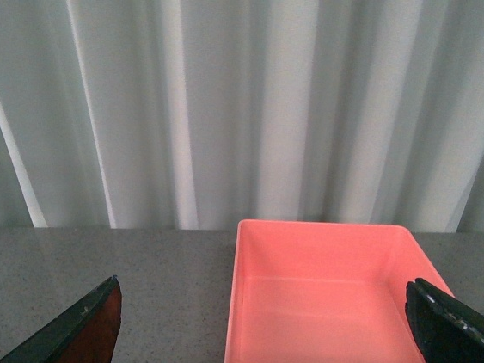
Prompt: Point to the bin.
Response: (324,319)

